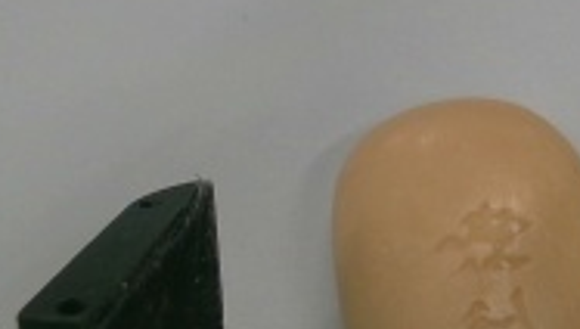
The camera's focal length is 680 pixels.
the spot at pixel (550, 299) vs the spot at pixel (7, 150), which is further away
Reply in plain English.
The spot at pixel (7, 150) is farther.
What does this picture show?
It shows a close view of a rounded peach-coloured object, possibly a bar of soap, on a light grey surface with a dark gripper finger nearby.
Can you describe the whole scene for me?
A smooth, rounded, peach-orange object with markings pressed into its surface sits on a plain light grey surface, partly cut off by the edge of the picture. At the lower left is a dark, angular piece with small holes in it, which looks like part of the gripper. Nothing else stands out on the surface.
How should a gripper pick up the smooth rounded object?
Gently, by its sides.
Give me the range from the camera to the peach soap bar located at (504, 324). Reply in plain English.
About 114mm from the camera.
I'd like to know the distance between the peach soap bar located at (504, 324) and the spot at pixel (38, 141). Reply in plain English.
125mm or so.
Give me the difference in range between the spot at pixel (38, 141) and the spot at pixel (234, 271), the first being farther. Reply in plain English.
Depth difference is 25mm.
